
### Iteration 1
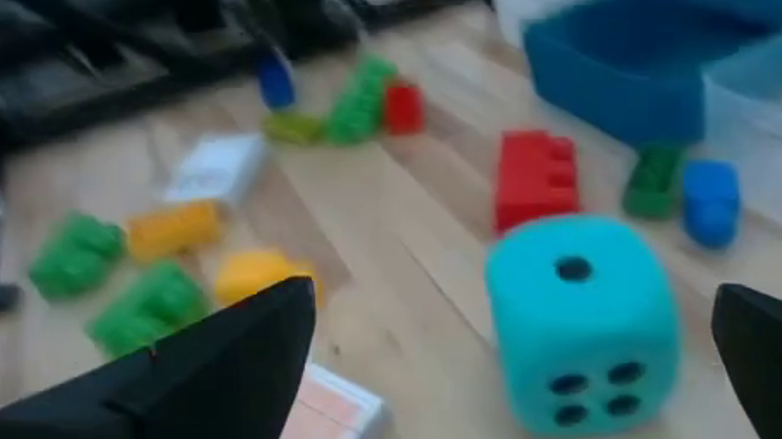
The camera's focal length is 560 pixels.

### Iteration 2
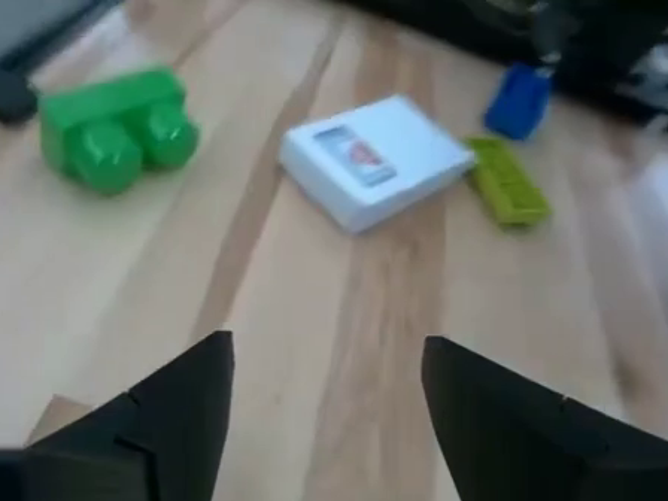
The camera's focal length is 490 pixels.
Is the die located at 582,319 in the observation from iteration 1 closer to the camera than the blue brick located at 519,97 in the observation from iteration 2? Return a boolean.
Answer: True
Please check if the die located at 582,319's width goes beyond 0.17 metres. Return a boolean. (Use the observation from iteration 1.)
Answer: False
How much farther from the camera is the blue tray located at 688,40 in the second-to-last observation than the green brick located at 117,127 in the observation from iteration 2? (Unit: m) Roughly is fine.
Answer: 0.41 metres.
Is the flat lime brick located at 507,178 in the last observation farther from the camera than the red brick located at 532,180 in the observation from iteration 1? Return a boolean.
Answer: False
